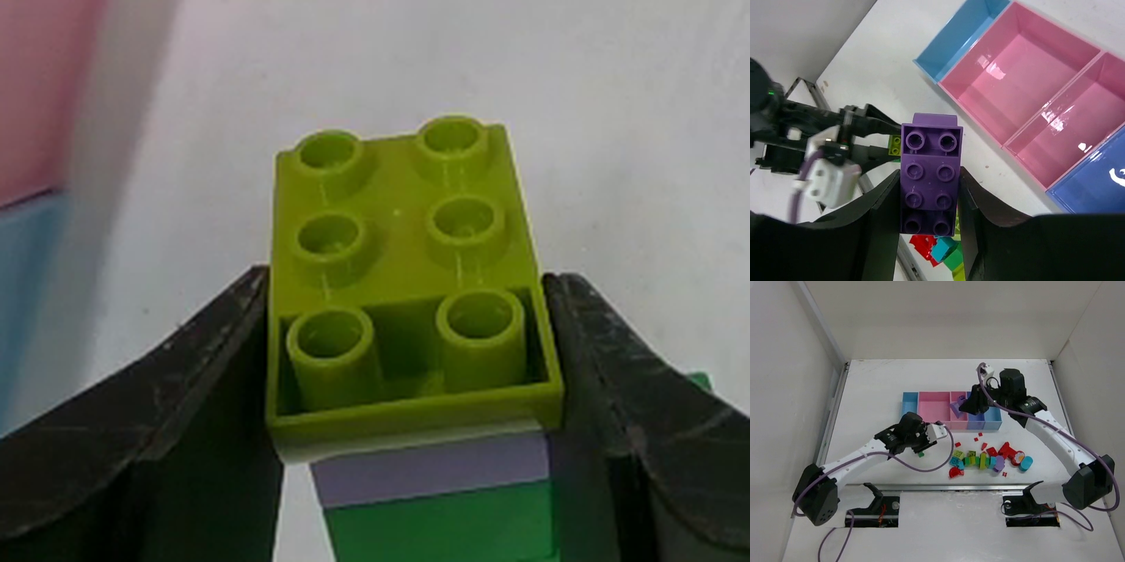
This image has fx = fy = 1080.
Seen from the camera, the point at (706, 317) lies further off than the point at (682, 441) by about 13.0 cm.
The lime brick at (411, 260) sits 12.7 cm from the camera.
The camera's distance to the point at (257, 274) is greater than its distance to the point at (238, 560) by 3.3 cm.
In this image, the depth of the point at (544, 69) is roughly 21.2 cm.
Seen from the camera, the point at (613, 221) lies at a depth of 21.6 cm.
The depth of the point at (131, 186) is 24.7 cm.
